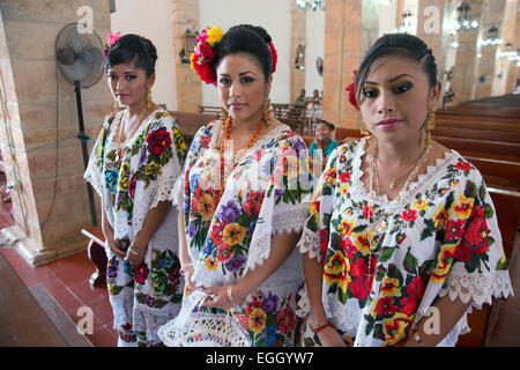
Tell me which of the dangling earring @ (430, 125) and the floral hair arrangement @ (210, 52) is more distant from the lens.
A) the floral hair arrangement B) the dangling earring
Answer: A)
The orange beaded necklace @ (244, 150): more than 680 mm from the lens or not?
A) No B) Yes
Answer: B)
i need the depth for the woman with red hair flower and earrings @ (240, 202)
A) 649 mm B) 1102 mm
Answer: B)
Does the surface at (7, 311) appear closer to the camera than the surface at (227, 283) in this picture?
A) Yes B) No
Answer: A)
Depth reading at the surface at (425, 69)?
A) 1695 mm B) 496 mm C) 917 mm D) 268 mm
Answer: C)
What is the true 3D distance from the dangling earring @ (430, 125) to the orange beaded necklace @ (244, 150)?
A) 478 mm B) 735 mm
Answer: A)
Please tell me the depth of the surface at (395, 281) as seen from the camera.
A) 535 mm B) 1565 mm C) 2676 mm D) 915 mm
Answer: D)
